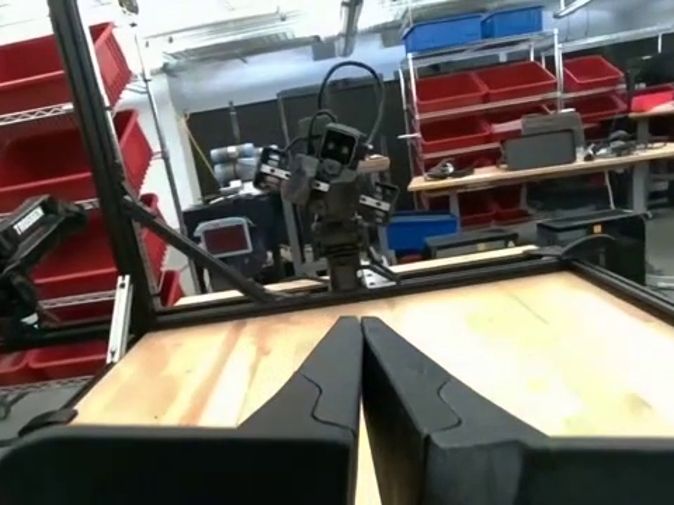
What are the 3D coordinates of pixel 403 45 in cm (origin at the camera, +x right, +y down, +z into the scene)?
(58.9, -184.4, 407.5)

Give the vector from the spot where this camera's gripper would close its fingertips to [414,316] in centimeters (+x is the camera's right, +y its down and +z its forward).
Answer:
(10.8, 7.5, 56.5)

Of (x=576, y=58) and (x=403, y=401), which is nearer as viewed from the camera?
(x=403, y=401)

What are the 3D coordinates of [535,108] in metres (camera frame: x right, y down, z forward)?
(1.664, -1.209, 3.881)

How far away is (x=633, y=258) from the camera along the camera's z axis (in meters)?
2.55

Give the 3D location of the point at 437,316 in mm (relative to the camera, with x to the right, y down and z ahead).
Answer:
(143, 92, 661)

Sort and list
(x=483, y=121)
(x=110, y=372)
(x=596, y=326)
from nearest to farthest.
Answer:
(x=596, y=326), (x=110, y=372), (x=483, y=121)

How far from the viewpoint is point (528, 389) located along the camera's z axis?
44.6 cm

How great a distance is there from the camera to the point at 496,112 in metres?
3.84

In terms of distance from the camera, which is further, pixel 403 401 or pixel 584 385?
pixel 584 385

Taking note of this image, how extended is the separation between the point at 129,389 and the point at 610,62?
5.00 meters

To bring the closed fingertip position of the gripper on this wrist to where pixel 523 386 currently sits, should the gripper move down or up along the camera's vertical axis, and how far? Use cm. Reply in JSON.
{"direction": "down", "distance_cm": 11.3}

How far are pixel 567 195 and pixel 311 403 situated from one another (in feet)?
12.82

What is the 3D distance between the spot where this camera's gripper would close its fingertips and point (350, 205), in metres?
0.48

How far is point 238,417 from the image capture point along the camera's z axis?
0.47 metres

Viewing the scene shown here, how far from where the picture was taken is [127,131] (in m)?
1.69

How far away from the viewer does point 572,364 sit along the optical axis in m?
0.48

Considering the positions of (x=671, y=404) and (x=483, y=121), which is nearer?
(x=671, y=404)

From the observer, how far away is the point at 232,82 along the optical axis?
493.9 centimetres

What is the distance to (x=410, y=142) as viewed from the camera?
390.3 centimetres

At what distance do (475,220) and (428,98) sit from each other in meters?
1.10

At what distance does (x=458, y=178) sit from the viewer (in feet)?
11.16

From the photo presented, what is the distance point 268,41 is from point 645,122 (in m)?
3.48

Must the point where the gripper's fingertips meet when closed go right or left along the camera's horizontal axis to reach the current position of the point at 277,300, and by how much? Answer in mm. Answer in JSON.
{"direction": "left", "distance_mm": 109}

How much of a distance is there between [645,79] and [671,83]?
199 millimetres

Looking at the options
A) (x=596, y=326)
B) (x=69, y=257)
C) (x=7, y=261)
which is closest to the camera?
(x=596, y=326)

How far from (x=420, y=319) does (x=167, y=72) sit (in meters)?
5.20
